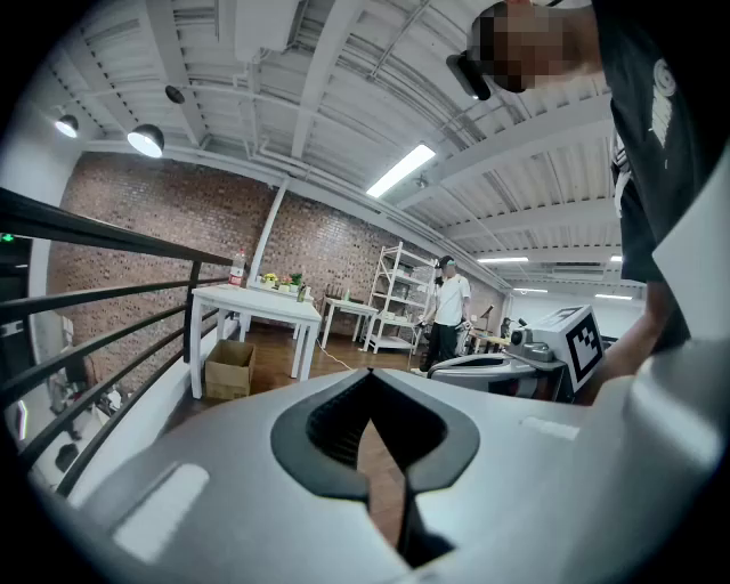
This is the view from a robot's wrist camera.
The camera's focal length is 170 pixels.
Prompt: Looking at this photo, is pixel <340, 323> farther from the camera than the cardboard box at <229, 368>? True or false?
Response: true

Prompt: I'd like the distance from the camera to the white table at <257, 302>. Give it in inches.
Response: approximately 37.2in

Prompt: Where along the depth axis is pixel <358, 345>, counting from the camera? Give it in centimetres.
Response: approximately 304.3cm

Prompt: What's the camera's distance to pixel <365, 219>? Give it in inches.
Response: approximately 123.5in

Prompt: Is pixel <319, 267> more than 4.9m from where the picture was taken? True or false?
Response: false

